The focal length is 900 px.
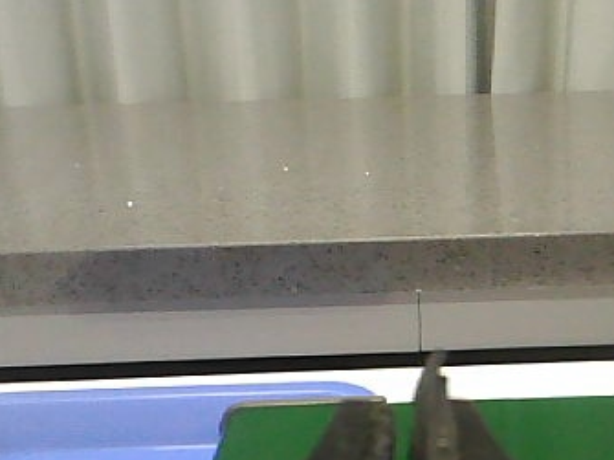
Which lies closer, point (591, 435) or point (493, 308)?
point (591, 435)

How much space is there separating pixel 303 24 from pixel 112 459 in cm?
79.3

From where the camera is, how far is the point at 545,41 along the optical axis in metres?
1.190

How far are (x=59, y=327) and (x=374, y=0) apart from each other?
2.264 feet

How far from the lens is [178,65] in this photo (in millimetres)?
1240

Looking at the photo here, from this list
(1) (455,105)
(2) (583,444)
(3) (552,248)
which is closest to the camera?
(2) (583,444)

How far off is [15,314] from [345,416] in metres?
0.569

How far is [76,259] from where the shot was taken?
62.2 cm

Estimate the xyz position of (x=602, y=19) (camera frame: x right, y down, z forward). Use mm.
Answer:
(386, -277, 1153)

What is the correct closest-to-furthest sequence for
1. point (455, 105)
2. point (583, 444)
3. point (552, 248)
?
point (583, 444)
point (552, 248)
point (455, 105)

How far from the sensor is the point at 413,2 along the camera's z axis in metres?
1.185

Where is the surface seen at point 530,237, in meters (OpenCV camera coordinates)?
(0.149, 0.005, 0.590)

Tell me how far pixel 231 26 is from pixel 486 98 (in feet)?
1.124

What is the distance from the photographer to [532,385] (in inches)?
23.10

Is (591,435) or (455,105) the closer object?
(591,435)

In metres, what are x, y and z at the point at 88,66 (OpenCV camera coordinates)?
(-0.285, -0.215, 1.240)

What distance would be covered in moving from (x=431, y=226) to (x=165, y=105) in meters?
0.664

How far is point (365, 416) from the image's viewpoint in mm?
111

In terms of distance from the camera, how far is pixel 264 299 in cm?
62.3

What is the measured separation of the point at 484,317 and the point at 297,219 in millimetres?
154

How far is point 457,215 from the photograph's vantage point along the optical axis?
2.125 ft

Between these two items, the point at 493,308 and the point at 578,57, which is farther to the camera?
the point at 578,57

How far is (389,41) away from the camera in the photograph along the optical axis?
47.34 inches
